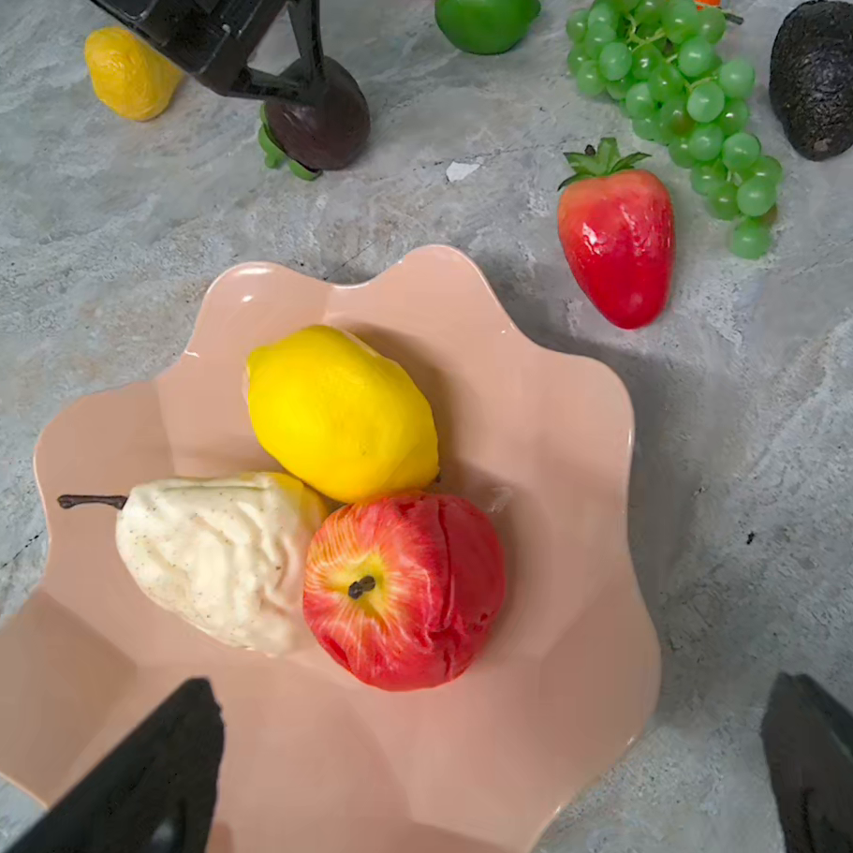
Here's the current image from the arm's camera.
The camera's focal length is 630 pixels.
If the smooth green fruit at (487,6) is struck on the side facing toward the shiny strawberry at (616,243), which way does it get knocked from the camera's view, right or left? left
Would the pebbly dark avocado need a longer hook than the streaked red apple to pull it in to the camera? yes
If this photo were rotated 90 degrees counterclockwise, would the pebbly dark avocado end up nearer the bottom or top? top
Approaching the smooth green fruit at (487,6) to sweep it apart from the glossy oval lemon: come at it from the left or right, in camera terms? left
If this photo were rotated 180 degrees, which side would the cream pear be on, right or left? right
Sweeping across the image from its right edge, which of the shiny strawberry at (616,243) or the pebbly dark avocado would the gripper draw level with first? the pebbly dark avocado
